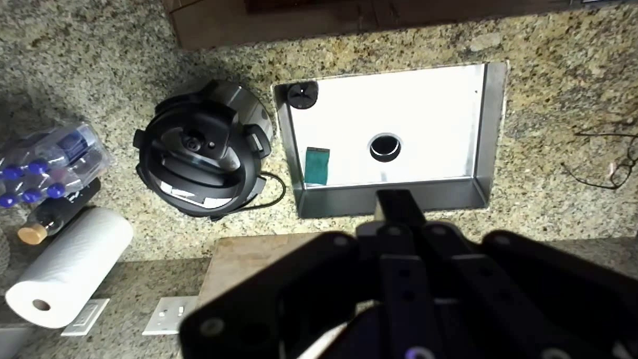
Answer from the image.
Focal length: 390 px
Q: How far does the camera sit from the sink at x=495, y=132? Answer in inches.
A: Roughly 36.6 in from the viewpoint.
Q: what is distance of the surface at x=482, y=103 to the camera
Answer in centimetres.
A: Looks like 101.2 cm.
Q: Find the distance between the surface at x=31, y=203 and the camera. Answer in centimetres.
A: I'd estimate 88.1 cm.
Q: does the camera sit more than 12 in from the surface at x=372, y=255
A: No
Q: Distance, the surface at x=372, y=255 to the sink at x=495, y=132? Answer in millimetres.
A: Roughly 918 mm in a straight line.
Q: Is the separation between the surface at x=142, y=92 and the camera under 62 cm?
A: No
